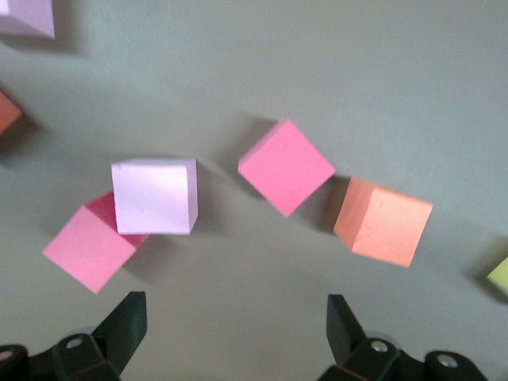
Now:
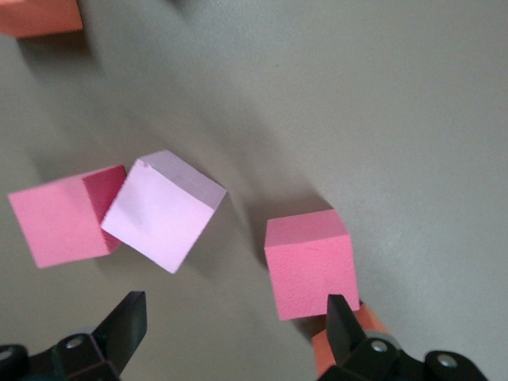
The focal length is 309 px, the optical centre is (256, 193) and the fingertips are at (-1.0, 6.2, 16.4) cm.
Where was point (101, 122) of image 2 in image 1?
[77, 169]
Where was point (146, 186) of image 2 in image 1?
[129, 181]
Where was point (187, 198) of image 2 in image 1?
[163, 172]
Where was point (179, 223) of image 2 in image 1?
[169, 192]
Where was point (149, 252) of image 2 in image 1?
[163, 229]
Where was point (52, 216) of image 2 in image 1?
[80, 247]
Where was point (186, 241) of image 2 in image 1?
[182, 202]
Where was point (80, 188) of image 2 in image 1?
[87, 214]
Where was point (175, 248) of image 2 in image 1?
[178, 212]
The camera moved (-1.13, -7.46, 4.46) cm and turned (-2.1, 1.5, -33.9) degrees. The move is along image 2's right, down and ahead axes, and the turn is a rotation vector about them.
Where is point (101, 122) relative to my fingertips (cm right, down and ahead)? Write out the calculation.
In image 1: (77, 169)
Lens distortion: small
With the camera's turn undone = (77, 169) rotated by (2.1, -1.5, 33.9) degrees = (113, 57)
Shift in y = 57 - 122 = -65 px
Pixels from centre = 57 - 193 = -136 px
Depth = (focal length · move down - pixels from centre · move ahead) / shift = (309 · (-7.46) - (-136) · 4.46) / (-65) = (-2305.14 - (-606.56)) / (-65) = -1698.58 / (-65) = 26.1 cm
Right of the camera = (x - centre x) · depth / focal length = (101 - 256) · 26.1 / 309 = -13.1 cm
Down from the camera = (y - centre y) · depth / focal length = (122 - 193) · 26.1 / 309 = -6.0 cm
From the fingertips = (right, down, depth) - fingertips = (-13.1, -6.0, 26.1) - (-1.0, 6.2, 16.4) = (-12.1, -12.2, 9.7) cm
Between the fingers? no
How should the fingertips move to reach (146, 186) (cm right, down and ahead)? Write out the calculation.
In image 1: (129, 181)
Lens distortion: small
With the camera's turn undone = (129, 181) rotated by (2.1, -1.5, 33.9) degrees = (151, 98)
Shift in y = 98 - 186 = -88 px
Pixels from centre = 98 - 193 = -95 px
Depth = (focal length · move down - pixels from centre · move ahead) / shift = (309 · (-7.46) - (-95) · 4.46) / (-88) = (-2305.14 - (-423.7)) / (-88) = -1881.44 / (-88) = 21.4 cm
Right of the camera = (x - centre x) · depth / focal length = (146 - 256) · 21.4 / 309 = -7.6 cm
Down from the camera = (y - centre y) · depth / focal length = (186 - 193) · 21.4 / 309 = -0.5 cm
From the fingertips = (right, down, depth) - fingertips = (-7.6, -0.5, 21.4) - (-1.0, 6.2, 16.4) = (-6.6, -6.7, 5.0) cm
Between the fingers? no
